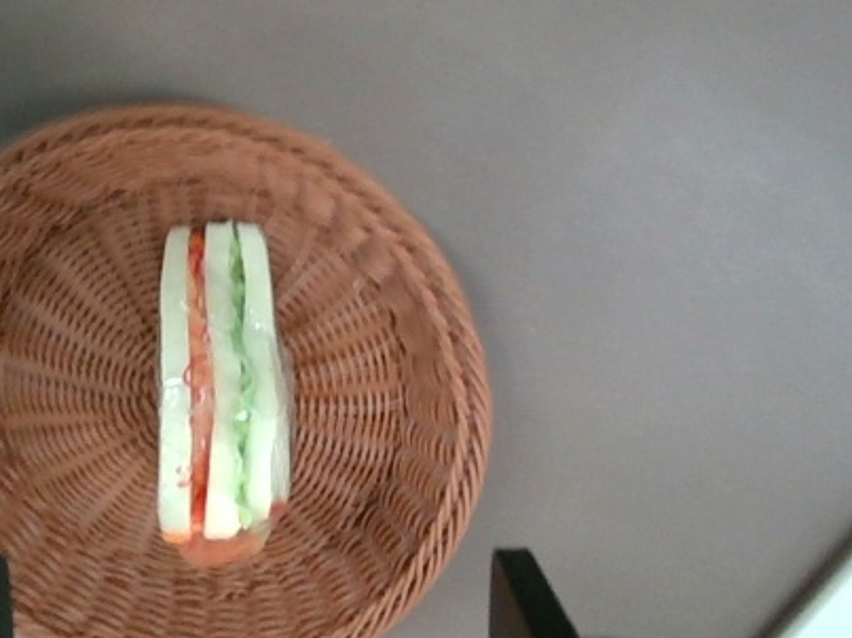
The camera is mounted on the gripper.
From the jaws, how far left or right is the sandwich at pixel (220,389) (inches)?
Left by 1.7in

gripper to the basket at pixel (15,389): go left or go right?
Left

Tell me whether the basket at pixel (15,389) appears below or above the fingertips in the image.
Above

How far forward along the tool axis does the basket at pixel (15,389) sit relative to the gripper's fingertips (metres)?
0.265m

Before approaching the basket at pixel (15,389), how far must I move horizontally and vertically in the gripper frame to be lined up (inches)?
Left by 6.5in and down by 1.7in

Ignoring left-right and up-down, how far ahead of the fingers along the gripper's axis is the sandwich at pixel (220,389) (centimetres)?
18.2cm

